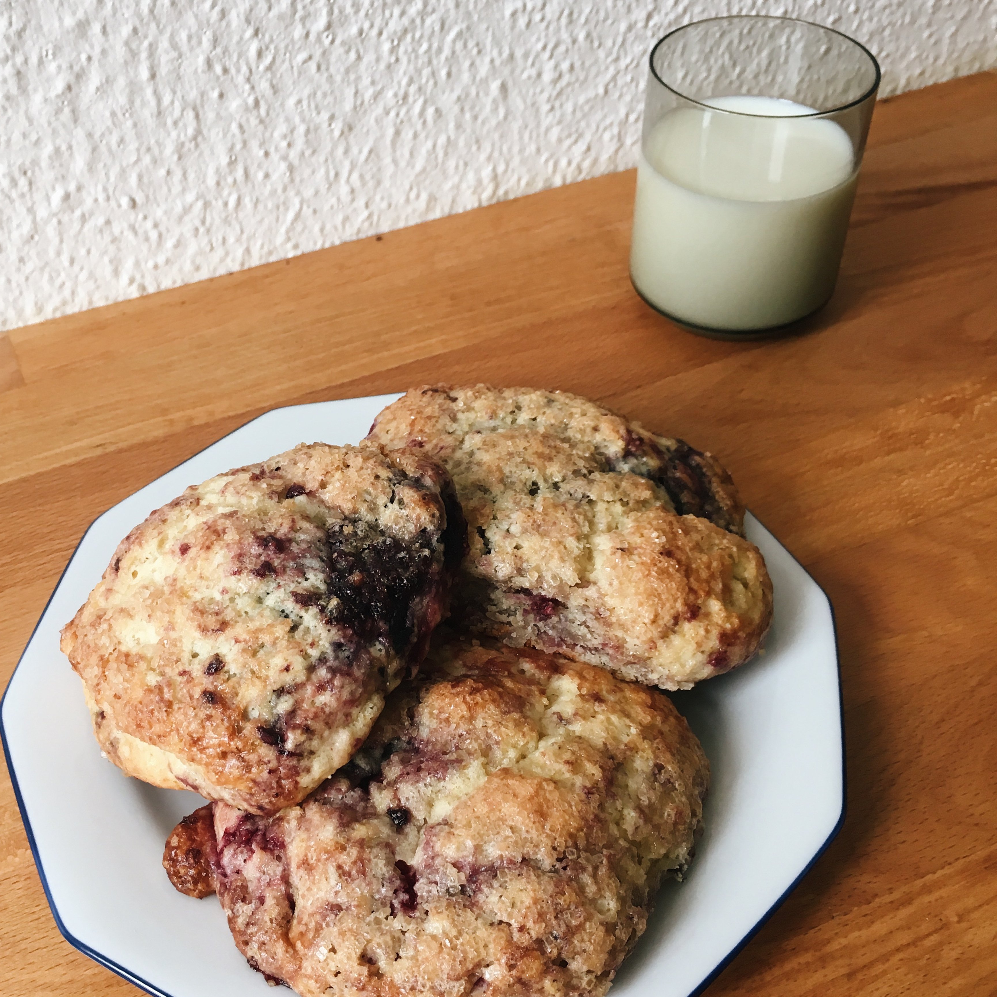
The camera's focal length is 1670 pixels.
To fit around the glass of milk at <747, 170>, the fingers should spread 7 centimeters.
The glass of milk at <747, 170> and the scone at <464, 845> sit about 27 centimeters from each other.
